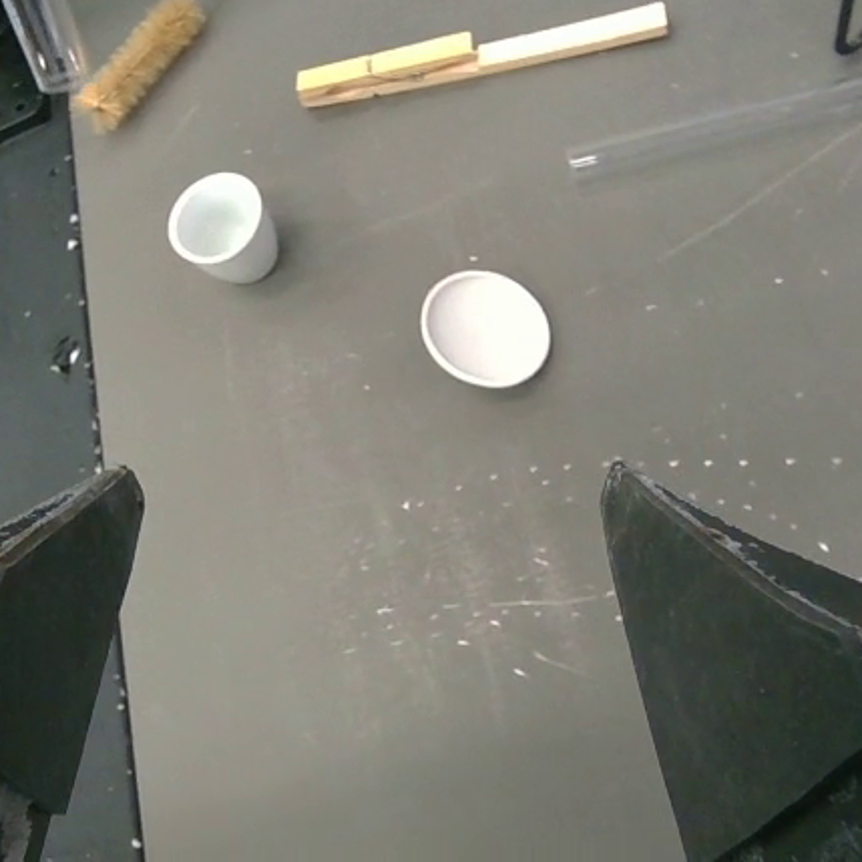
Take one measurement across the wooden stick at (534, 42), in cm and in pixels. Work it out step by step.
Actual span: about 17.4 cm
Edge pixels: (299, 89), (665, 16)
Span in pixels = sqrt((665 - 299)^2 + (89 - 16)^2) = 373 px
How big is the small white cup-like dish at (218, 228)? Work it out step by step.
Actual span: about 5.0 cm
Edge pixels: (199, 181), (243, 285)
Span in pixels = sqrt((243 - 199)^2 + (285 - 181)^2) = 113 px
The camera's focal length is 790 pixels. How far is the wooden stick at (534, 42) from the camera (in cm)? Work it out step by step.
Distance from the camera = focal length * actual span / span in pixels = 790 * 17.4 / 373 = 36.9 cm
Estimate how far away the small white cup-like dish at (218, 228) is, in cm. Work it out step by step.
Distance from the camera = focal length * actual span / span in pixels = 790 * 5.0 / 113 = 35.0 cm
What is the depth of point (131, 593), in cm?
33.7
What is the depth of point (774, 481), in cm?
27.7
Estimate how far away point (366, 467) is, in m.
0.325
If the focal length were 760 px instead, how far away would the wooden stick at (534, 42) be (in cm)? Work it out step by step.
Distance from the camera = focal length * actual span / span in pixels = 760 * 17.4 / 373 = 35.5 cm
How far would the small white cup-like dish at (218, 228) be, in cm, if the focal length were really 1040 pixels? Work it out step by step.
Distance from the camera = focal length * actual span / span in pixels = 1040 * 5.0 / 113 = 46.0 cm
